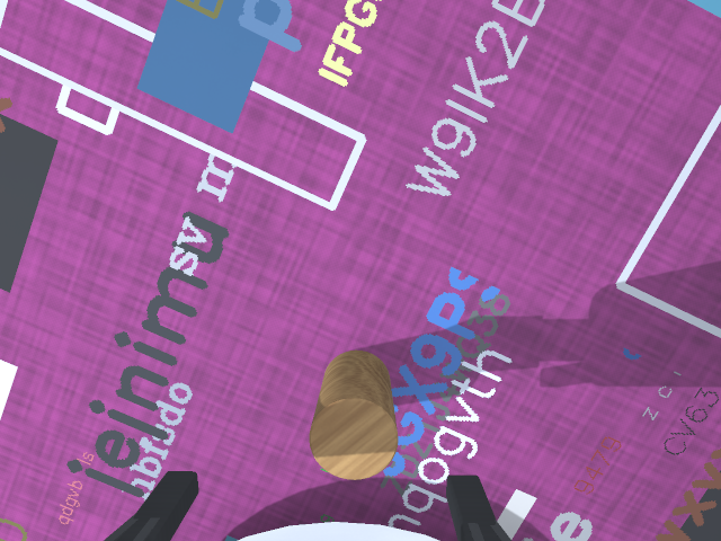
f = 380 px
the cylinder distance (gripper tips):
2.0 cm
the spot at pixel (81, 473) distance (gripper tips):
12.8 cm
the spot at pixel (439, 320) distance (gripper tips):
7.4 cm
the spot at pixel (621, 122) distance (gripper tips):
16.0 cm
